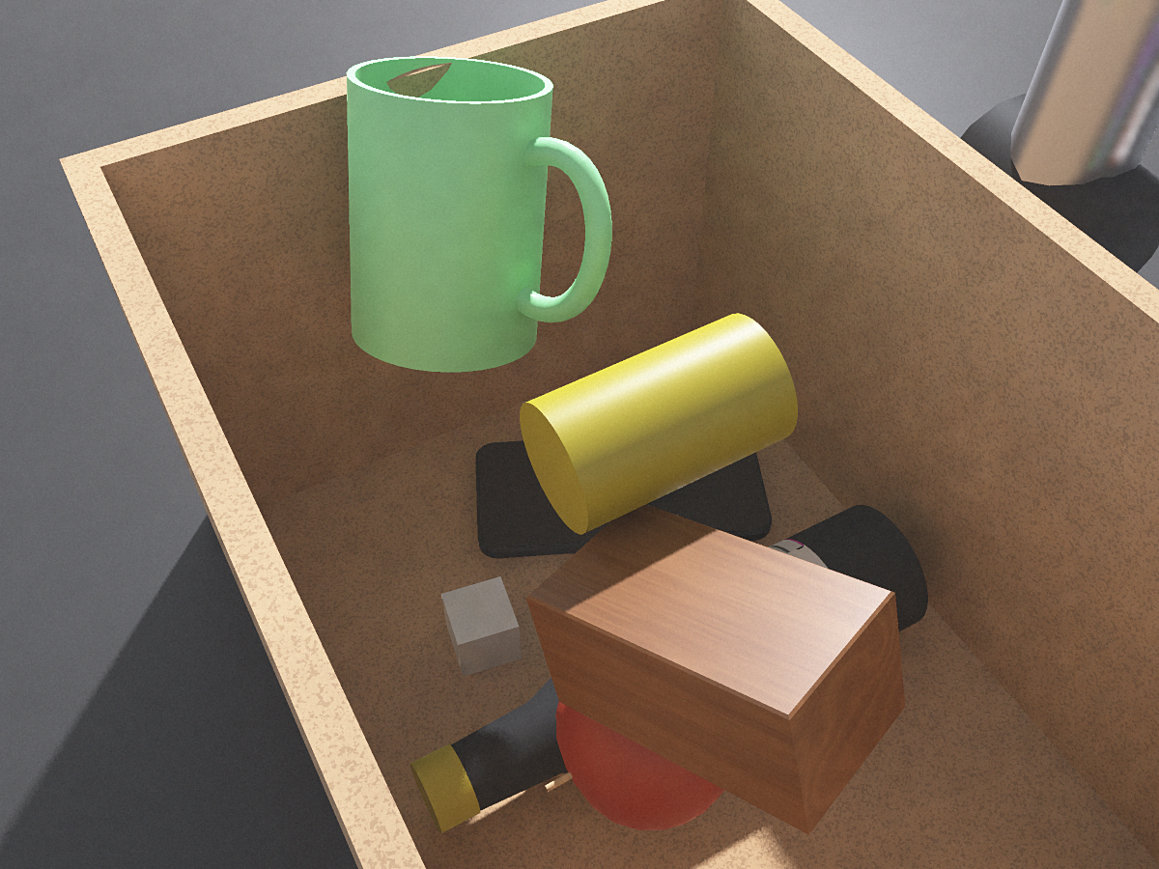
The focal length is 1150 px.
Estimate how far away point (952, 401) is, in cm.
47.8
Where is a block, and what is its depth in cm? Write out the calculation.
Pixel: (724, 658)
Endpoints: (566, 561), (884, 731)
Size in the image = √((884 - 566)² + (731 - 561)²) = 361 px
Real size ≈ 11.3 cm
Distance from the camera = focal length · real size / size in the image = 1150 · 11.3 / 361 = 36.0 cm
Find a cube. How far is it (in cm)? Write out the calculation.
Pixel: (482, 626)
Endpoints: (470, 585), (495, 666)
Size in the image = √((495 - 470)² + (666 - 585)²) = 85 px
Real size ≈ 3.9 cm
Distance from the camera = focal length · real size / size in the image = 1150 · 3.9 / 85 = 52.8 cm
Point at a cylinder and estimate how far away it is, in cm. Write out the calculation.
Pixel: (659, 421)
Endpoints: (536, 475), (787, 368)
Size in the image = √((787 - 536)² + (475 - 368)²) = 273 px
Real size ≈ 9.3 cm
Distance from the camera = focal length · real size / size in the image = 1150 · 9.3 / 273 = 39.2 cm
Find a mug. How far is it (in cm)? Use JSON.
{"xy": [459, 214], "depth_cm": 42.4}
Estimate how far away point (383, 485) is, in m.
0.602
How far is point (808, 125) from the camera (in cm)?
49.4
